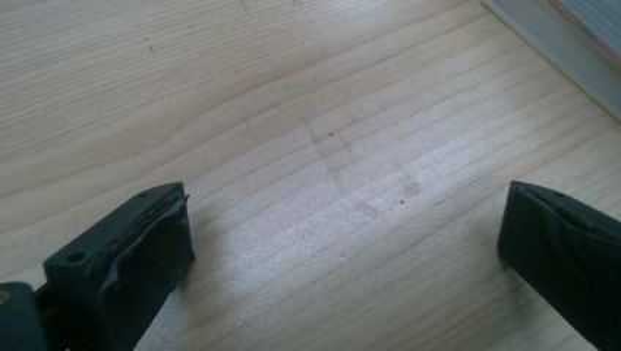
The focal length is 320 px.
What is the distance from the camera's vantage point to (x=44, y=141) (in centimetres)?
11.2

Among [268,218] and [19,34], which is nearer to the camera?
[268,218]

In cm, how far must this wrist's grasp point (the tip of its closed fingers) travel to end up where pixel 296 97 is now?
4.0

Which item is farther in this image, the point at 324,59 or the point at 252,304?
the point at 324,59

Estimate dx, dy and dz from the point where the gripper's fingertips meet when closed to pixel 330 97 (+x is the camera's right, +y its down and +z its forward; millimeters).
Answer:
(-2, -37, 5)

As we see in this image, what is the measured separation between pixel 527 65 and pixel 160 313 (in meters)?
0.157

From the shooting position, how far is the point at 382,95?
119mm

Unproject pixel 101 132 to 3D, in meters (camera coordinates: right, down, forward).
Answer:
(-0.075, -0.016, 0.114)

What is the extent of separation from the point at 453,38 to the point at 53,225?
161 millimetres

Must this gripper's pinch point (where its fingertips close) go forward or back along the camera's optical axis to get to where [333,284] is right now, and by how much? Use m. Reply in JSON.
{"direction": "back", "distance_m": 0.020}

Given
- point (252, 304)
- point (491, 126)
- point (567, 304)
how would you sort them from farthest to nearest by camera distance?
1. point (491, 126)
2. point (252, 304)
3. point (567, 304)

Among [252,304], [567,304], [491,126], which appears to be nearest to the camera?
[567,304]

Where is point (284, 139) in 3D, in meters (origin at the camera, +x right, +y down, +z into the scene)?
(-0.009, -0.013, 0.112)

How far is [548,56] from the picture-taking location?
0.404 feet

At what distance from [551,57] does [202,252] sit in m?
0.147

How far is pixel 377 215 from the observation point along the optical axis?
0.102 metres

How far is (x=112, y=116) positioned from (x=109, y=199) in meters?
0.033

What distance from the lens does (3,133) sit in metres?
0.114

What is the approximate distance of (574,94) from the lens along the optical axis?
0.389ft

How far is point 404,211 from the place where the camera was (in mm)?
102

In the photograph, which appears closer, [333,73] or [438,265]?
[438,265]

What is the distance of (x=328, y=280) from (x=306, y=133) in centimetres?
5.0

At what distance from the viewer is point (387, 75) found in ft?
0.401

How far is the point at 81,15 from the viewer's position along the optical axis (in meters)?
0.135

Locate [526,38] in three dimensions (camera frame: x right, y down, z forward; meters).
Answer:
(0.087, -0.055, 0.127)

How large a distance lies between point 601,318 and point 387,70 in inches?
3.79

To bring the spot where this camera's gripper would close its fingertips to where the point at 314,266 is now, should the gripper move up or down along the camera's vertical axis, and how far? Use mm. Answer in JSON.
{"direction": "down", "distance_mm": 20}
